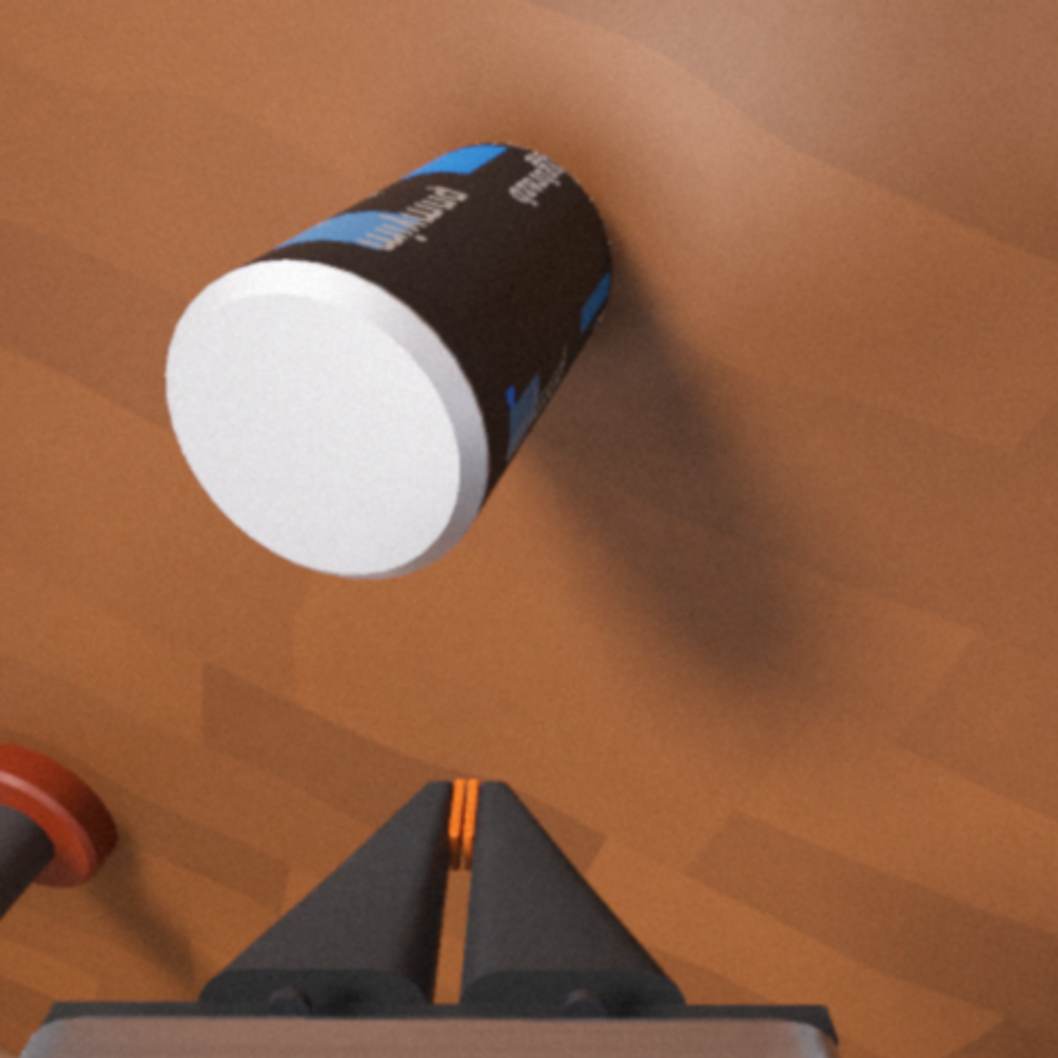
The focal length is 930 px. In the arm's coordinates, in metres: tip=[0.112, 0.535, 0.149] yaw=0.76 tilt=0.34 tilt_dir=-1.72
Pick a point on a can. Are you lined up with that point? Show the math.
Can: at (390, 359)
Spot straight below the gripper: (636, 410)
Offset right in the picture ≈ -0.026 m
Offset up in the picture ≈ 0.062 m
Picture right, in the arm's axes = (cos(yaw), sin(yaw)) = (cos(0.76), sin(0.76)) = (0.725, 0.689)
Picture up, in the arm's axes = (-sin(yaw), cos(yaw)) = (-0.689, 0.725)
Move = offset right · picture right + offset up · picture up = -0.026 · (0.725, 0.689) + 0.062 · (-0.689, 0.725) = (-0.062, 0.027) m
New position = tip + move = (0.112, 0.535) + (-0.062, 0.027) = (0.050, 0.562) m
Distance to move = √((-0.062)² + 0.027²) = 0.068 m
Lined up (within 0.02 m)? 0.068 ≥ 0.02, so no
